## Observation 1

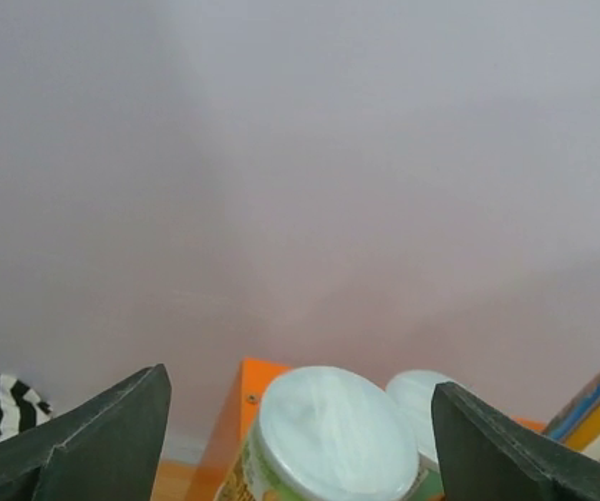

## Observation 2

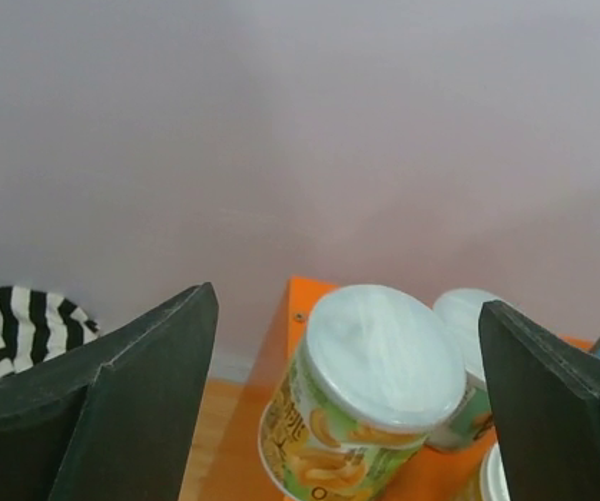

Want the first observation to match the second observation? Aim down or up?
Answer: Down
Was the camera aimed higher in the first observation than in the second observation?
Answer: Yes
